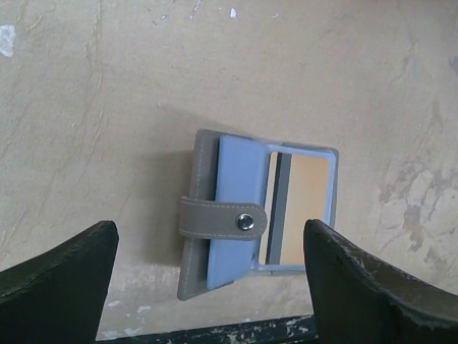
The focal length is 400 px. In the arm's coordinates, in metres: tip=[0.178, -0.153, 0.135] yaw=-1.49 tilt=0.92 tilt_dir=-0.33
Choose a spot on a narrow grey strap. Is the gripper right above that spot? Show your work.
Narrow grey strap: pixel (204, 219)
Where the gripper would land: (128, 197)
Offset right in the picture ≈ 0.027 m
Offset up in the picture ≈ -0.008 m
Picture right, in the arm's axes = (cos(yaw), sin(yaw)) = (cos(-1.49), sin(-1.49)) = (0.081, -0.997)
Picture up, in the arm's axes = (-sin(yaw), cos(yaw)) = (0.997, 0.081)
Move = offset right · picture right + offset up · picture up = 0.027 · (0.081, -0.997) + (-0.008) · (0.997, 0.081) = (-0.006, -0.028) m
New position = tip + move = (0.178, -0.153) + (-0.006, -0.028) = (0.172, -0.181) m
Distance to move = √((-0.006)² + (-0.028)²) = 0.029 m
Lined up (within 0.02 m)? 0.029 ≥ 0.02, so no
